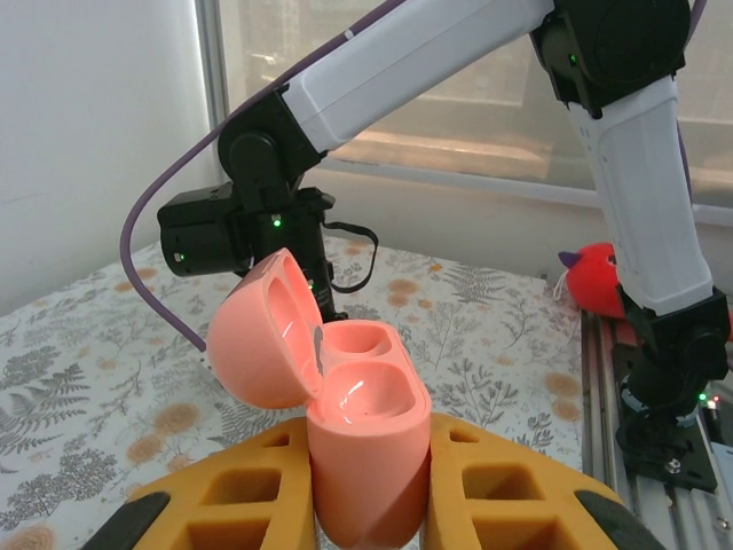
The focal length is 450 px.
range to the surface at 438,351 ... 21.5 inches
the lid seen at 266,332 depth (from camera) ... 2.6 inches
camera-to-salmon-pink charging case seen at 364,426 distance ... 2.7 inches
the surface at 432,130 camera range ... 31.3 inches
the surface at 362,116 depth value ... 12.4 inches
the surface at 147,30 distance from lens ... 28.9 inches
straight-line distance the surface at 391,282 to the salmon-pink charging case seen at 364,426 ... 24.6 inches
